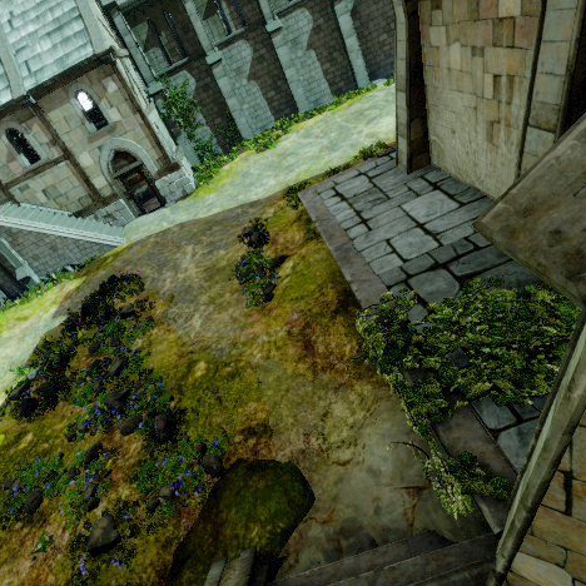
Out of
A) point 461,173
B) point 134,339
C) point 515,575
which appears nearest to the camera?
point 515,575

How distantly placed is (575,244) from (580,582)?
2.87 meters

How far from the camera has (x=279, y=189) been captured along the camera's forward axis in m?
17.0

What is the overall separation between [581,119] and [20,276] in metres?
22.5

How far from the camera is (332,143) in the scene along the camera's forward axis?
736 inches

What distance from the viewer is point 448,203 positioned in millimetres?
9087

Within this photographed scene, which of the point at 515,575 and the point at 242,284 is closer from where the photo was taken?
the point at 515,575

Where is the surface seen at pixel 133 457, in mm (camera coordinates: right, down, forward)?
(-3400, 3474, 8369)

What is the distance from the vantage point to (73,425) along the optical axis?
31.9 feet

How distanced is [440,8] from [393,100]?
11.5 m

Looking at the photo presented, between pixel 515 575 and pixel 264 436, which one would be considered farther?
pixel 264 436

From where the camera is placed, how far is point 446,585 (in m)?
4.12

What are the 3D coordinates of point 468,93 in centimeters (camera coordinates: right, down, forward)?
(346, -398, 811)

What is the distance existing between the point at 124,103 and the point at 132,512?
59.0 ft

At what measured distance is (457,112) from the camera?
8.73 m

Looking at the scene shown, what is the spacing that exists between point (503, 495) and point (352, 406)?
2.98 meters

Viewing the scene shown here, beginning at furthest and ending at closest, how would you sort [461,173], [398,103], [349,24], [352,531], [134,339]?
[349,24]
[134,339]
[398,103]
[461,173]
[352,531]

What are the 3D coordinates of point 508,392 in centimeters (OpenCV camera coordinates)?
(259, 119, 513)

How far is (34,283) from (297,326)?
644 inches

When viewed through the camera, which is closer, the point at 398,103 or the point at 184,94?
the point at 398,103

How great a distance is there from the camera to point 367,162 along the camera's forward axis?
12.7 m

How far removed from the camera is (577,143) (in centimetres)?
155

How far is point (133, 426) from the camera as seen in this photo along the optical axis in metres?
8.86
